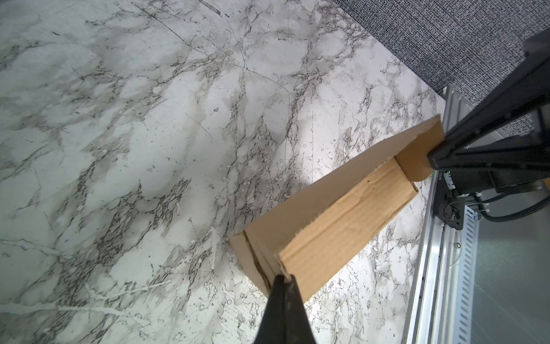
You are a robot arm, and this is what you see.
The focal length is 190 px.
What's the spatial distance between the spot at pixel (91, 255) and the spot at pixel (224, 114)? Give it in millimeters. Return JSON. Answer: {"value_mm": 219}
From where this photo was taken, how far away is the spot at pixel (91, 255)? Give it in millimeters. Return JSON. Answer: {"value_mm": 199}
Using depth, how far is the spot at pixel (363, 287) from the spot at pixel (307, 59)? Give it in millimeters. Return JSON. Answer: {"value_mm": 398}
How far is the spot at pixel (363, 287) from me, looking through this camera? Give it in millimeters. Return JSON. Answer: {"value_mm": 288}
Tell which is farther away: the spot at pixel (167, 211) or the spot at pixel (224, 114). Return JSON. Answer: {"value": "spot at pixel (224, 114)"}
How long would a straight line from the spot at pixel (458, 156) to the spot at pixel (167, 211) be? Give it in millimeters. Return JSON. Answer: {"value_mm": 280}
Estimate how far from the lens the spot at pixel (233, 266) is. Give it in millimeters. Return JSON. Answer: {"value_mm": 239}
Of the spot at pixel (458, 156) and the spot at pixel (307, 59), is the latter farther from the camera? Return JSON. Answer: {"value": true}
